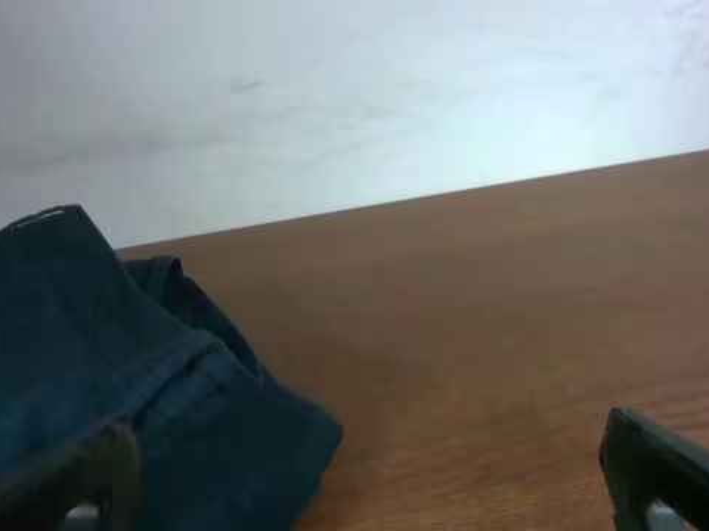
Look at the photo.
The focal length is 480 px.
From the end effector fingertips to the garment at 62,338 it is one hundred ninety-five millimetres.
